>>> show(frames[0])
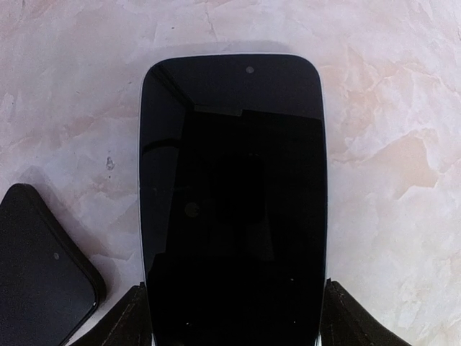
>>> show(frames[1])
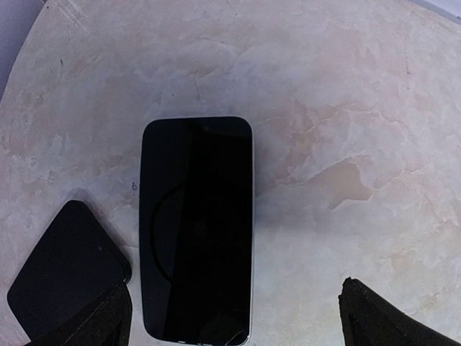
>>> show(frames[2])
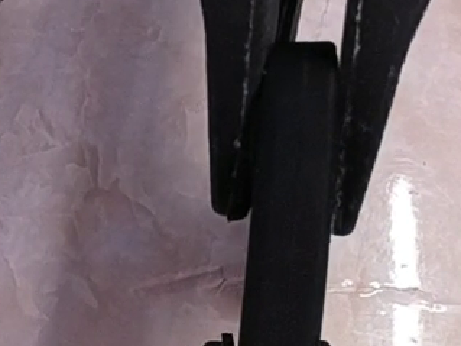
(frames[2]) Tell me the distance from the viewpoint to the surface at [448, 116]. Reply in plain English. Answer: It's roughly 25.4 cm from the lens.
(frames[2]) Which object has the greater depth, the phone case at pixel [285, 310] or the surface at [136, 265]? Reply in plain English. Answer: It would be the surface at [136, 265].
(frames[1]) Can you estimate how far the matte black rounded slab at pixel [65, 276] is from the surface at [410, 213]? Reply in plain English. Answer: About 24.8 cm.
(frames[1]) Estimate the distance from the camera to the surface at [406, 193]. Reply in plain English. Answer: 14.6 cm from the camera.
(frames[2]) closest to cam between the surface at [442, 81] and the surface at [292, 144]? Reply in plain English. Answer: That's the surface at [292, 144].
